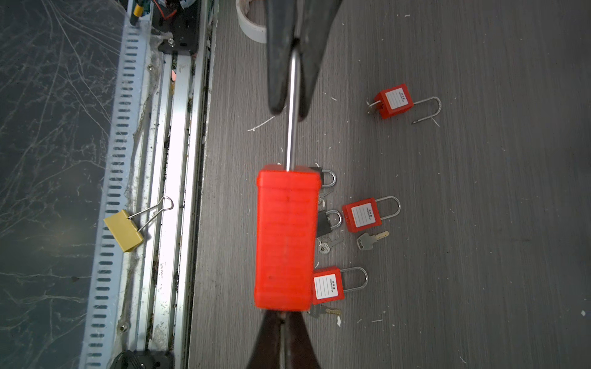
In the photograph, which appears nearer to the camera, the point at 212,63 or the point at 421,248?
the point at 421,248

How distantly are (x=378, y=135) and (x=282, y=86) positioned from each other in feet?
1.04

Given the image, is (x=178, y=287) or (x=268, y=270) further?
(x=178, y=287)

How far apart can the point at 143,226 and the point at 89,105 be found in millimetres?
196

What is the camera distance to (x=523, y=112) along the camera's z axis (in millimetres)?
360

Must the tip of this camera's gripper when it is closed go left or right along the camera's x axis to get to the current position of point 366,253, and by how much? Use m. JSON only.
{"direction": "right", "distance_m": 0.128}

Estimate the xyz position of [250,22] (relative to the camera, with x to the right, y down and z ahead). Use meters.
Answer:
(-0.050, -0.242, 0.327)

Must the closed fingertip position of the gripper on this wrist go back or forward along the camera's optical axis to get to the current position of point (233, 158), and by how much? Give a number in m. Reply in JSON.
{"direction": "forward", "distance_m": 0.229}

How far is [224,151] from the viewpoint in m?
0.32

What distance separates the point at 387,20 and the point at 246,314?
0.51 meters

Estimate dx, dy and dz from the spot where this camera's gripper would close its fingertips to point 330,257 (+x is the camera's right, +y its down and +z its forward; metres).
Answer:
(0.073, 0.051, 0.217)

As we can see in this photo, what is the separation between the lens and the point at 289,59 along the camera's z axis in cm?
6.7

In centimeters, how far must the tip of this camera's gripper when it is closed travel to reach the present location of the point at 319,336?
25.8

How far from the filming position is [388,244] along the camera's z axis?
0.32m

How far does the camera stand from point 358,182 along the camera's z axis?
32.8 cm

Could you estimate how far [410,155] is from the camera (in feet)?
1.11

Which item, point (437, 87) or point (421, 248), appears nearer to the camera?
point (421, 248)

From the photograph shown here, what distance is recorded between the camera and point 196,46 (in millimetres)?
338

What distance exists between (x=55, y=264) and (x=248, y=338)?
0.28m

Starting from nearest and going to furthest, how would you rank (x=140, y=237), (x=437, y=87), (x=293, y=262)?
1. (x=293, y=262)
2. (x=140, y=237)
3. (x=437, y=87)

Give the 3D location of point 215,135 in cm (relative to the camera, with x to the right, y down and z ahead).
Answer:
(-10.6, -7.5, 32.6)

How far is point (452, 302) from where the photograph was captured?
1.028 ft

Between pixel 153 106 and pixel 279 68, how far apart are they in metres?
0.33

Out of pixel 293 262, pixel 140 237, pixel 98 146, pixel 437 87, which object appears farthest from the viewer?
pixel 437 87

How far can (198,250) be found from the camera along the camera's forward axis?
303 mm

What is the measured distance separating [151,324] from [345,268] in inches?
11.13

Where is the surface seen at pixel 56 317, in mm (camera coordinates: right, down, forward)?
(-302, 165, 277)
